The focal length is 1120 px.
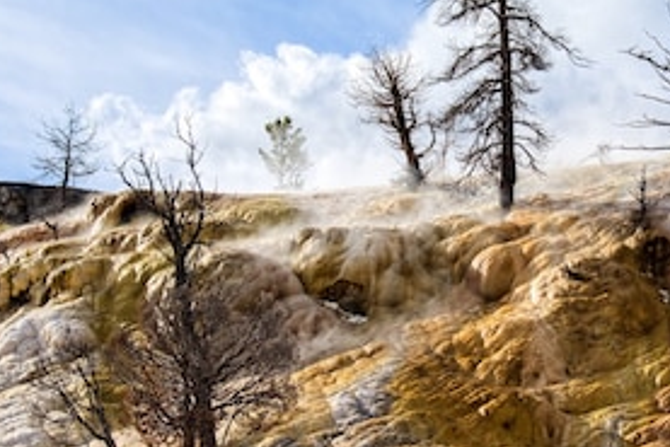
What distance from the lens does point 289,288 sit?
2584 centimetres

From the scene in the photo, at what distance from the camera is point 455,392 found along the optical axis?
20053mm

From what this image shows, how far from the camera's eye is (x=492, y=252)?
79.6 feet

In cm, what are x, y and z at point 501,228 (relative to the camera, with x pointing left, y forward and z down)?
(-389, 2576, 12)

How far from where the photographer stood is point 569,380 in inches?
773

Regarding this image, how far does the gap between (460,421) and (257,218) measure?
45.2 feet

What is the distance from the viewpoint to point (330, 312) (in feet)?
82.1

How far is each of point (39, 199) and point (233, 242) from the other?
23.1 metres

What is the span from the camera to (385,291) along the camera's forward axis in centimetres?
2504

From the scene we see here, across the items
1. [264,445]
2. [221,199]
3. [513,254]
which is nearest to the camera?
[264,445]

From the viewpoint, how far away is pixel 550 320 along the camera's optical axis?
20.9 m

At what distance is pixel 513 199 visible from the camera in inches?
1178

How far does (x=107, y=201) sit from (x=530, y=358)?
56.6ft

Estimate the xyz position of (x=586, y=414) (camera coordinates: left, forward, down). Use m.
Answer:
(-4.27, 18.76, 3.25)

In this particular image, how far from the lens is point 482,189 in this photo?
116 ft

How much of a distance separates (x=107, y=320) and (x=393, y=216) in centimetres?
875

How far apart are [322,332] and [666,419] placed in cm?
869

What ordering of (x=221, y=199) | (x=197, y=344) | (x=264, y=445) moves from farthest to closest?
(x=221, y=199), (x=264, y=445), (x=197, y=344)

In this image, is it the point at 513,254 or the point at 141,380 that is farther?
the point at 513,254

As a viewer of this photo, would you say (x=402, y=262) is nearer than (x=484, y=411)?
No

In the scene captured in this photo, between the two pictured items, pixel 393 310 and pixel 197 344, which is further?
pixel 393 310

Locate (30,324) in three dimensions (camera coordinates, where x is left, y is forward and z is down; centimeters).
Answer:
(711, 2709, 238)

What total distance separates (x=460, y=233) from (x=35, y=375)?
32.8 ft
